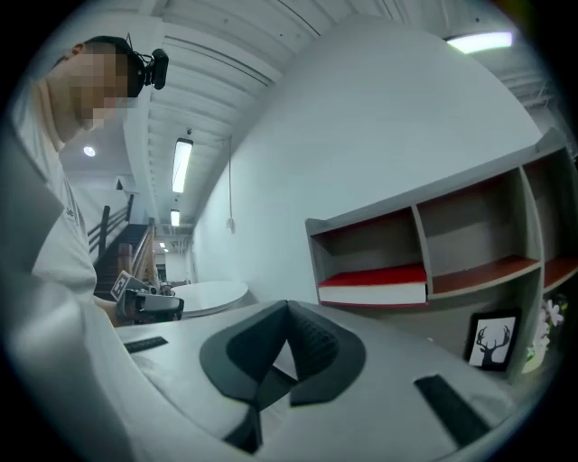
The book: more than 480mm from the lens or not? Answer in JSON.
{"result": false}
